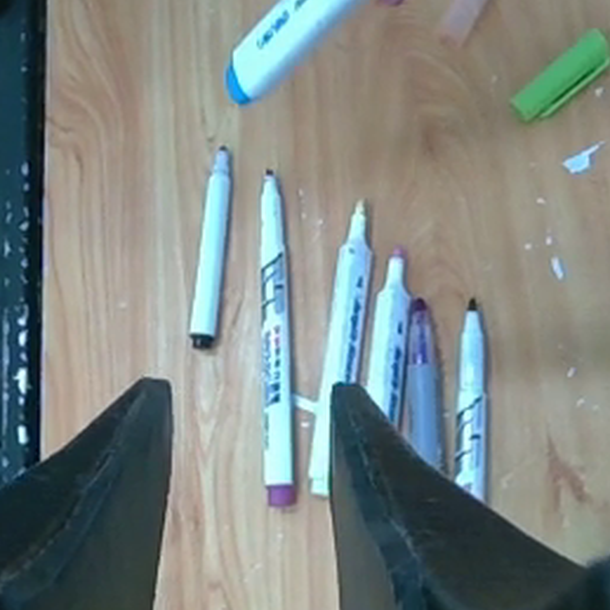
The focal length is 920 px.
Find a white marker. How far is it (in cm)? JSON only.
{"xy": [217, 191], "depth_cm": 37.4}
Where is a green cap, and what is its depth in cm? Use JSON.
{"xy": [585, 62], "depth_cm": 33.8}
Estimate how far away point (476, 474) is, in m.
0.312
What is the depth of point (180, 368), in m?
0.365
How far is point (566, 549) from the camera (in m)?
0.305
